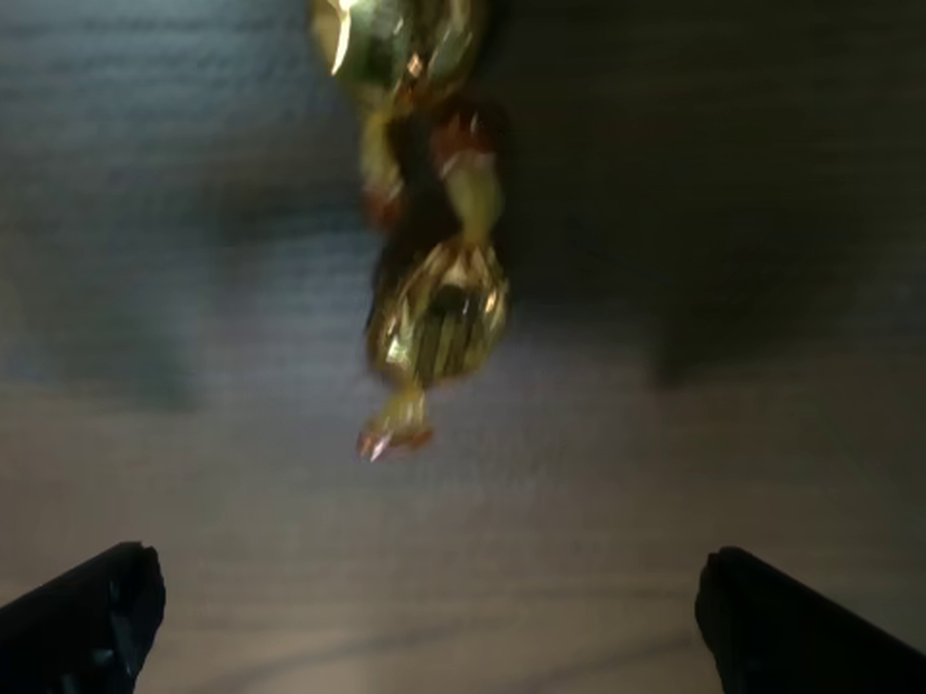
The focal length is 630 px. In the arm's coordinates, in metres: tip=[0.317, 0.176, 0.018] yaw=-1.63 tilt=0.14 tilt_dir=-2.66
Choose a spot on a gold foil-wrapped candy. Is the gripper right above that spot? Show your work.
Gold foil-wrapped candy: pixel (435, 290)
Where the gripper would land: (432, 408)
Offset right in the image: about -0.001 m
Offset up in the image: about 0.035 m
Image right, in the arm's axes = (cos(yaw), sin(yaw)) = (cos(-1.63), sin(-1.63)) = (-0.059, -0.998)
Image up, in the arm's axes = (-sin(yaw), cos(yaw)) = (0.998, -0.059)
Move = offset right * image right + offset up * image up = -0.001 * (-0.059, -0.998) + 0.035 * (0.998, -0.059) = (0.035, -0.001) m
Target = tip + move = (0.317, 0.176) + (0.035, -0.001) = (0.352, 0.175) m
Length of the move = sqrt(0.035^2 + (-0.001)^2) = 0.035 m
Lined up (within 0.02 m)? 0.035 >= 0.02, so no
